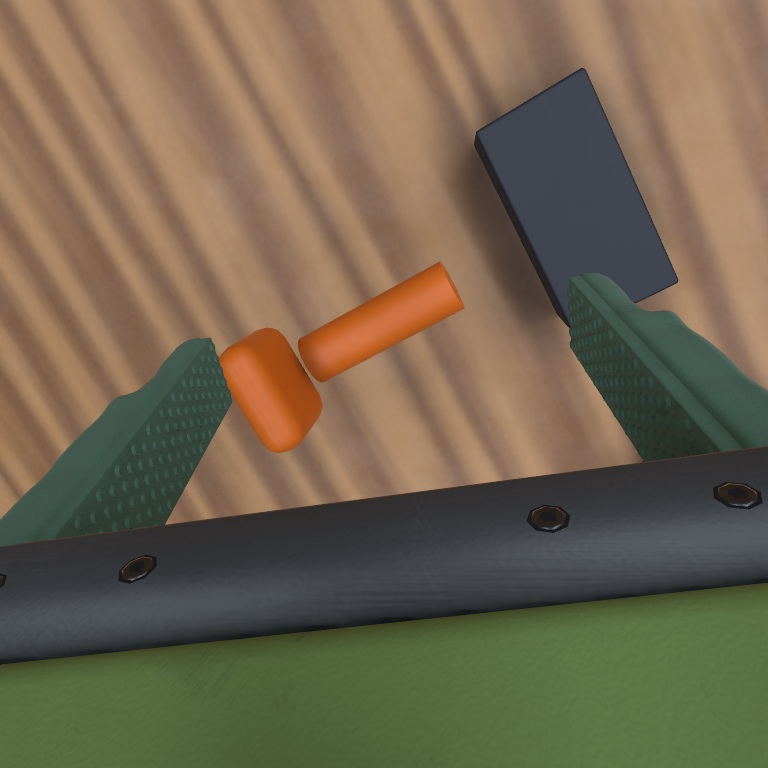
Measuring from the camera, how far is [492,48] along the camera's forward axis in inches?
13.31

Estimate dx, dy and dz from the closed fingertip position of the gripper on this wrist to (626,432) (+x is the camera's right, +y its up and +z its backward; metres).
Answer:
(0.054, -0.024, 0.050)

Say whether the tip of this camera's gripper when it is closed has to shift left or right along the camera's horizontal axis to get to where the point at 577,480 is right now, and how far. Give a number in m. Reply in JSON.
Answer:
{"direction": "right", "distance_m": 0.022}

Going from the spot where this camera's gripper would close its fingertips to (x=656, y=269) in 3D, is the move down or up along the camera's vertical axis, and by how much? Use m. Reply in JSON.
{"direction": "up", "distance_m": 0.047}

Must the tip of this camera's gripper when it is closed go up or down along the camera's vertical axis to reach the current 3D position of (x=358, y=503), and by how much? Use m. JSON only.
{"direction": "down", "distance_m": 0.029}

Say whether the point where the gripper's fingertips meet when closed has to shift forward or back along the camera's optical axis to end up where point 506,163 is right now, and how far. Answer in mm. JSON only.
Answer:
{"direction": "forward", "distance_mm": 118}

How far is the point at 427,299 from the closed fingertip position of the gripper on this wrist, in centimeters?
9.7

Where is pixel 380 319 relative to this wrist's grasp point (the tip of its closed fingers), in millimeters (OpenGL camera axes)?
(-4, 18, -97)

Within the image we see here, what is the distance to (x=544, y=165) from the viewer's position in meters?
0.302

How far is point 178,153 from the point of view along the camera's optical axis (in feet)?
1.240

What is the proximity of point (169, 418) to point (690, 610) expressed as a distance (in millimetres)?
129

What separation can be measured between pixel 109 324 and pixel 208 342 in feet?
0.905

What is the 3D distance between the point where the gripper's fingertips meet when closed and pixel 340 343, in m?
0.106

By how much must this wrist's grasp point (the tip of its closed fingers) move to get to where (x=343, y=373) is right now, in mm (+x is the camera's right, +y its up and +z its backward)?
(-30, -6, -221)

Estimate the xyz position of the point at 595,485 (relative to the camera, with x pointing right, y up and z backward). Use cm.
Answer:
(2.6, -1.2, -7.1)

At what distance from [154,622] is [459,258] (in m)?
0.335

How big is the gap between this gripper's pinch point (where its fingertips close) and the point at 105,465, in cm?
9.2

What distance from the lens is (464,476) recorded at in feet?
1.366

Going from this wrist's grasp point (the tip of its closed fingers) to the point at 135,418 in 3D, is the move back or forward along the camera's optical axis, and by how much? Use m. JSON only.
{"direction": "back", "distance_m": 0.045}

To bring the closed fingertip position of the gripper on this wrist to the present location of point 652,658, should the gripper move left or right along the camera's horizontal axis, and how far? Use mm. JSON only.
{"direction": "right", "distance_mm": 20}
